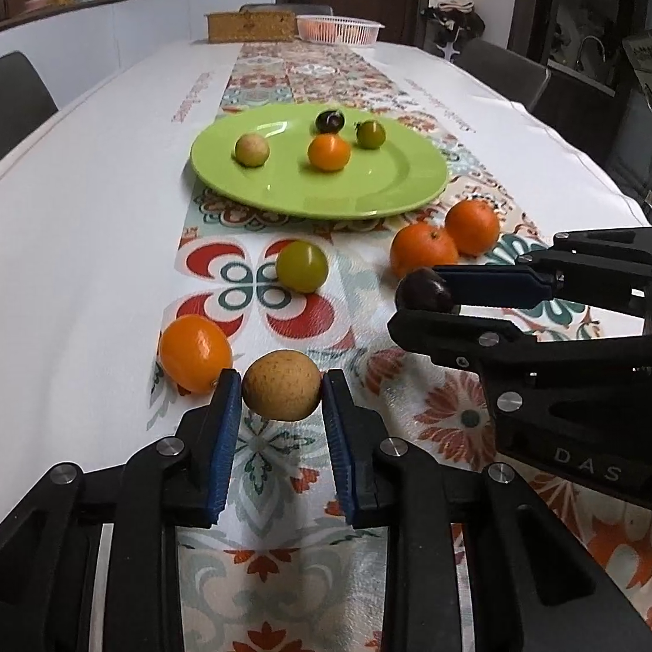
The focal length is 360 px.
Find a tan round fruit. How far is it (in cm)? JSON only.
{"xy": [281, 385], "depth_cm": 11.3}
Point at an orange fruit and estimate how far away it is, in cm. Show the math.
Position in the image: (196, 353)
Endpoints: (167, 378), (221, 330)
Size in pixels = sqrt((221 - 167)**2 + (378 - 330)**2) = 72 px
Real size ~ 3.1 cm
Depth = focal length * real size / size in pixels = 360 * 3.1 / 72 = 15.5 cm
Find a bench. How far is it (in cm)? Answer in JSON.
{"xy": [10, 300], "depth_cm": 19.6}
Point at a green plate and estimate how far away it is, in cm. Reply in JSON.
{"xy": [403, 189], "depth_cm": 25.8}
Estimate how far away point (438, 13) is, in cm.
157.9
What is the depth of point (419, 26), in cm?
178.8
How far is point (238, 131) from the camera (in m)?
0.33
